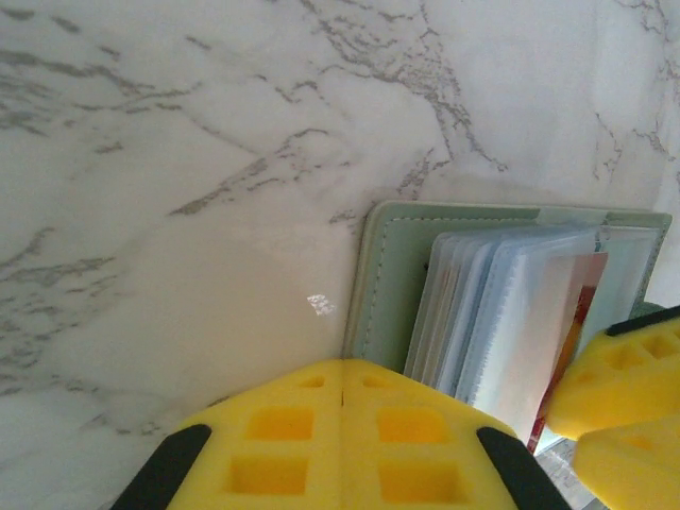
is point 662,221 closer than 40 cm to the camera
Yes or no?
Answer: yes
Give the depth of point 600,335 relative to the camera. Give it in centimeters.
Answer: 14.7 cm
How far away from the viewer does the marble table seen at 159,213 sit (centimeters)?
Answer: 6.0 cm
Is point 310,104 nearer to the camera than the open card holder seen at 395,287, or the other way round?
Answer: point 310,104
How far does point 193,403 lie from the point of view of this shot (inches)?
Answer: 2.9 in
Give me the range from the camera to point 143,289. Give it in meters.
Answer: 0.063 m
